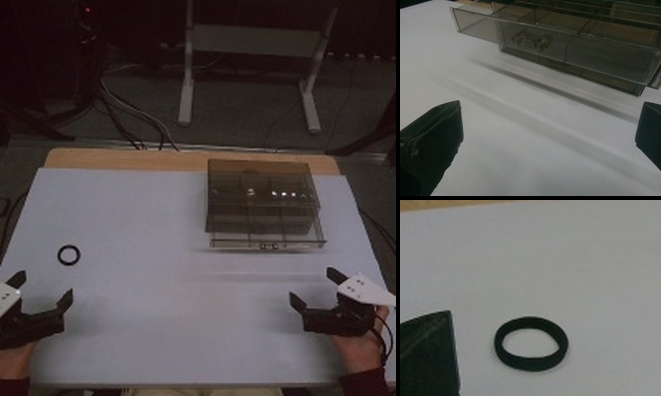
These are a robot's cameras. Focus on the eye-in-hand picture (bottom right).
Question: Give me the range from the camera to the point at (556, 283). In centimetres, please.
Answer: 30.2 cm.

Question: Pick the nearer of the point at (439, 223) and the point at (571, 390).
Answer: The point at (571, 390).

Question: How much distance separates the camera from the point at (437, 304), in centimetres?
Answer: 29.5 cm.

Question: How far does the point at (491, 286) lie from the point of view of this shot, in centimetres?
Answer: 30.7 cm.

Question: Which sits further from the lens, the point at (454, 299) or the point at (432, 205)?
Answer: The point at (432, 205).

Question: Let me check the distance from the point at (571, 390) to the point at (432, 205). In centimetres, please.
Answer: 37.2 cm.

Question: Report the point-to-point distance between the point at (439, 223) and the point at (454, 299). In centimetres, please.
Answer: 14.9 cm.

